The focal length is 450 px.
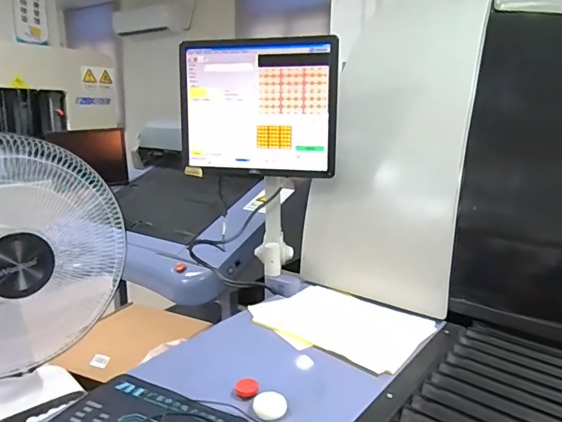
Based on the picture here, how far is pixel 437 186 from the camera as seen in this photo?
970 mm

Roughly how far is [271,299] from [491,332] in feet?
1.583

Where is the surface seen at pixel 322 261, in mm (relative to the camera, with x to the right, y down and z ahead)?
(103, 124, 1110)

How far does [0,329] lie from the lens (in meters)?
0.978

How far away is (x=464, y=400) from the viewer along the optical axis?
0.724m

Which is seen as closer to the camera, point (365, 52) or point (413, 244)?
point (413, 244)

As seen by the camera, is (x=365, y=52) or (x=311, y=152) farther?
(x=365, y=52)

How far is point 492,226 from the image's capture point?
1.983 meters

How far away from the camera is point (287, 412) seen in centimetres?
68.6

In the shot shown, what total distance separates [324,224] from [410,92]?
1.230 ft

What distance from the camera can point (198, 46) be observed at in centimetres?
103.7

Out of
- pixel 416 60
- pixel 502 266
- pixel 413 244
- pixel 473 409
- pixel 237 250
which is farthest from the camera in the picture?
pixel 502 266

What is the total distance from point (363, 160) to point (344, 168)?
50mm

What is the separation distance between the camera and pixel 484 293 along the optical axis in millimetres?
2040

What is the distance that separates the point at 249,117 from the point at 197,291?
2.897 feet

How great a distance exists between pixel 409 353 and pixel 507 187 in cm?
135.8

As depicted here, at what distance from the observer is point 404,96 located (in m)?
1.071

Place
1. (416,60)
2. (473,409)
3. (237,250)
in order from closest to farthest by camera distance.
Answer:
(473,409) → (416,60) → (237,250)

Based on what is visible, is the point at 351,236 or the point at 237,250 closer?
the point at 351,236

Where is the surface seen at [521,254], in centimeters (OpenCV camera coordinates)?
(104.7, 19.0, 195.2)

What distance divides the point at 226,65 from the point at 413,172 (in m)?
0.490

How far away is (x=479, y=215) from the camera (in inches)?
78.17

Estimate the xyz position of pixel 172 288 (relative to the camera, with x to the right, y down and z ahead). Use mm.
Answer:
(-404, 287, 1665)
